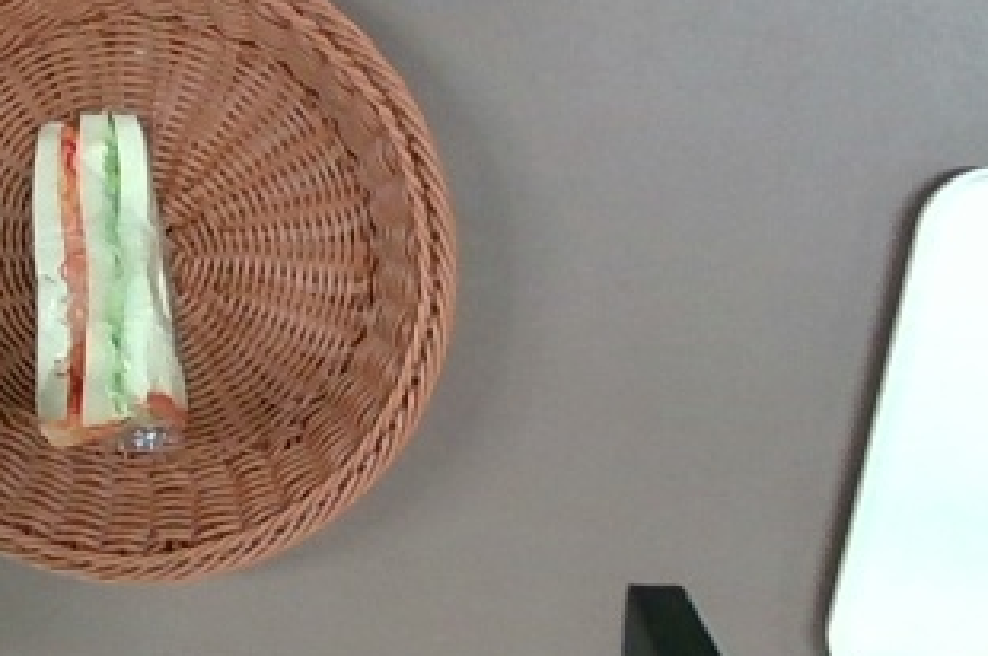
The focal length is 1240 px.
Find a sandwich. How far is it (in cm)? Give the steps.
Location: (109, 380)
Edges: (40, 283), (168, 280)
Size in pixels = √((168 − 40)² + (283 − 280)²) = 128 px
Actual size ≈ 5.3 cm
Depth = focal length × actual size ÷ size in pixels = 1240 × 5.3 ÷ 128 = 51.3 cm
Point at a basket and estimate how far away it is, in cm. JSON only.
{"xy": [301, 183], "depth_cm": 57.2}
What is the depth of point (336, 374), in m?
0.582
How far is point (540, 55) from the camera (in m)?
0.571
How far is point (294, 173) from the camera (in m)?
0.571
